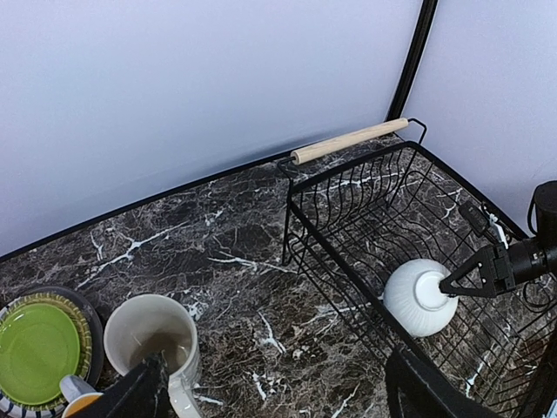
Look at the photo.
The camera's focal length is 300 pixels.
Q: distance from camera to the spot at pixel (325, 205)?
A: 58.3 centimetres
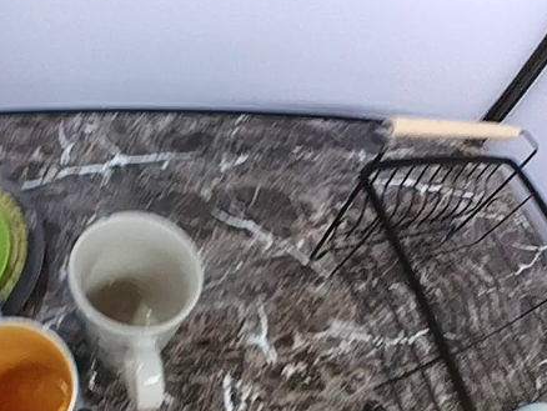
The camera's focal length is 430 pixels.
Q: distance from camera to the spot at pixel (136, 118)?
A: 55.5 centimetres
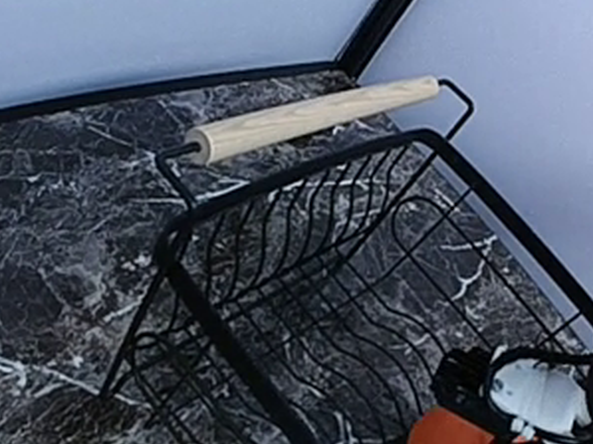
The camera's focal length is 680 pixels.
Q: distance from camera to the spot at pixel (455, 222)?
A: 77.5 centimetres
